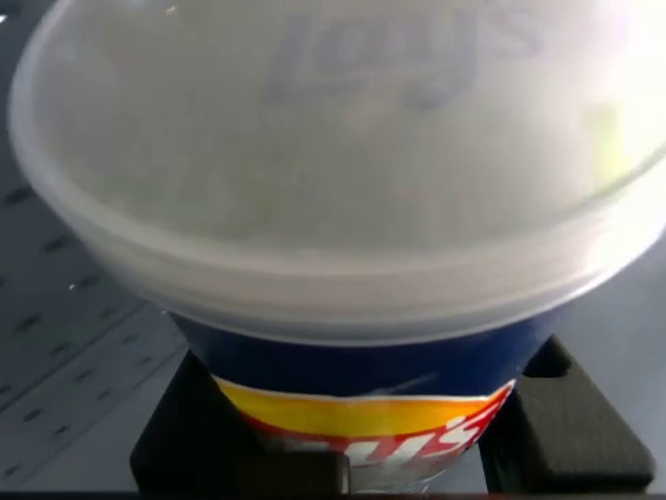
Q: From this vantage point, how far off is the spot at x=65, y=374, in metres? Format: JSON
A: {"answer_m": 0.217}
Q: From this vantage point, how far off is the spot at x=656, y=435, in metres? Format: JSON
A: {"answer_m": 0.218}
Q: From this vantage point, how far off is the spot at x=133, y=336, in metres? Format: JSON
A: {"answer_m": 0.237}
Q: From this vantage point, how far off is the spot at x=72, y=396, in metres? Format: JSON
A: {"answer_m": 0.226}
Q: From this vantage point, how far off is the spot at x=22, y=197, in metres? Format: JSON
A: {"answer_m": 0.166}
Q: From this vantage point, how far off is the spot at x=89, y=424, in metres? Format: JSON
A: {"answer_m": 0.241}
